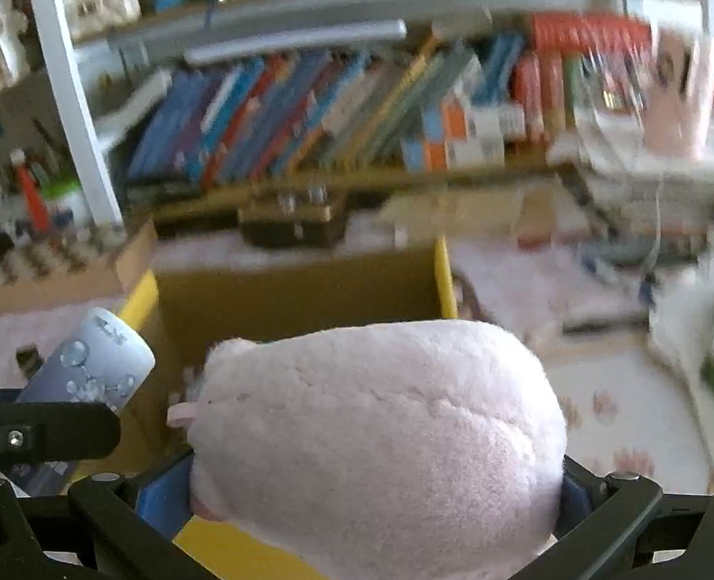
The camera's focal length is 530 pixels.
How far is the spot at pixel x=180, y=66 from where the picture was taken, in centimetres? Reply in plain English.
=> The scene depth at the spot at pixel x=180, y=66 is 73.1 centimetres.
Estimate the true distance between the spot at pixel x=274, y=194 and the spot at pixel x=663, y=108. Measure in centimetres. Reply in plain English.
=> The real-world distance between the spot at pixel x=274, y=194 and the spot at pixel x=663, y=108 is approximately 52.5 centimetres.
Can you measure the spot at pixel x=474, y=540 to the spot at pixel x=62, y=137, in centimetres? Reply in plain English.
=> A string stretched from the spot at pixel x=474, y=540 to the spot at pixel x=62, y=137 would measure 107.5 centimetres.
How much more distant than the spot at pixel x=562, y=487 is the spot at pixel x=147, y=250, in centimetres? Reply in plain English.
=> From the camera, the spot at pixel x=147, y=250 is more distant than the spot at pixel x=562, y=487 by 62.9 centimetres.
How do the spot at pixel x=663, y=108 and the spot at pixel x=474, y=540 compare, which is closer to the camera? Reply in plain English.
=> Depth-wise, of the spot at pixel x=663, y=108 and the spot at pixel x=474, y=540, the nearer is the spot at pixel x=474, y=540.
